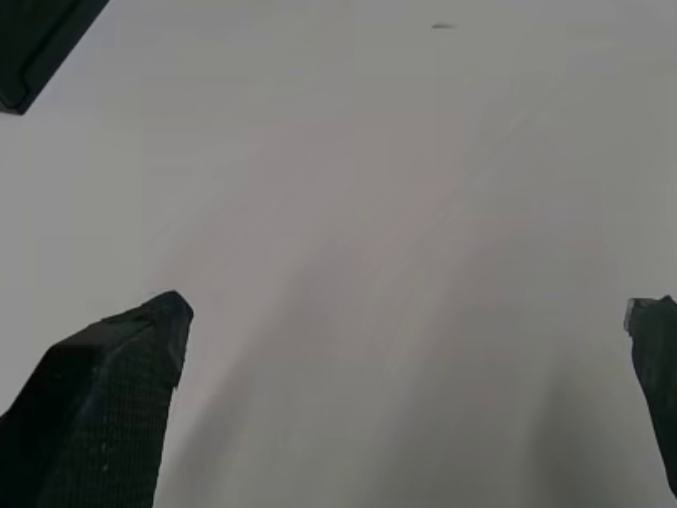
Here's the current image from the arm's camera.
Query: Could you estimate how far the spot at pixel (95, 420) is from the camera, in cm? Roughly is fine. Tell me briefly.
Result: 7 centimeters or so.
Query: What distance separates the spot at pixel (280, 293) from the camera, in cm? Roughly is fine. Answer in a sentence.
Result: Its depth is about 17 centimeters.
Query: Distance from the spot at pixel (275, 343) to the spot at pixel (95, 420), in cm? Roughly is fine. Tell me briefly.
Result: Around 9 centimeters, point to point.
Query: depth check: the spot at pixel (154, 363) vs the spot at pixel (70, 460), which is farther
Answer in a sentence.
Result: It would be the spot at pixel (154, 363).
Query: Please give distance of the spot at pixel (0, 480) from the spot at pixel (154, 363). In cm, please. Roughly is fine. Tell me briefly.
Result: roughly 3 centimeters
